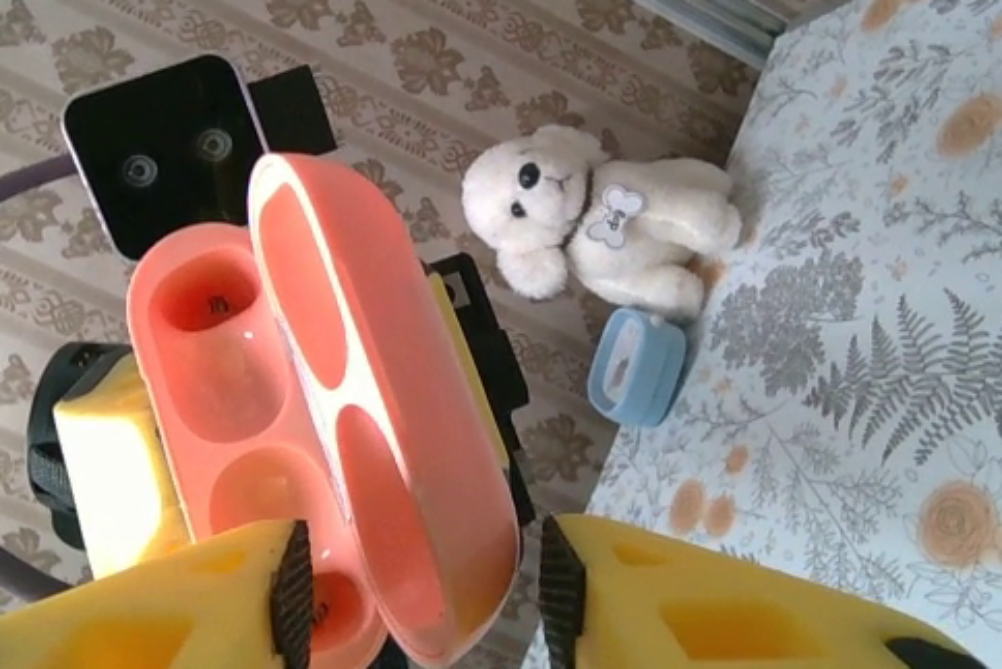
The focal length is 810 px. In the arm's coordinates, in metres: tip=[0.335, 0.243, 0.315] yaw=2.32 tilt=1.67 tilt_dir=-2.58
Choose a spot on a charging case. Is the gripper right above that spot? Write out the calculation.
Charging case: pixel (350, 413)
Where the gripper would land: (428, 554)
Offset right in the picture ≈ 0.012 m (measured in the arm's xy plane; from this camera angle, the point appears left of the landing spot)
Offset up in the picture ≈ 0.001 m
Picture right, in the arm's axes = (cos(yaw), sin(yaw)) = (cos(2.32), sin(2.32)) = (-0.681, 0.732)
Picture up, in the arm's axes = (-sin(yaw), cos(yaw)) = (-0.732, -0.681)
Move = offset right × picture right + offset up × picture up = 0.012 × (-0.681, 0.732) + 0.001 × (-0.732, -0.681) = (-0.009, 0.008) m
Target = tip + move = (0.335, 0.243) + (-0.009, 0.008) = (0.326, 0.251) m
Distance to move = √((-0.009)² + 0.008²) = 0.012 m
Lined up (within 0.02 m)? 0.012 < 0.02, so yes
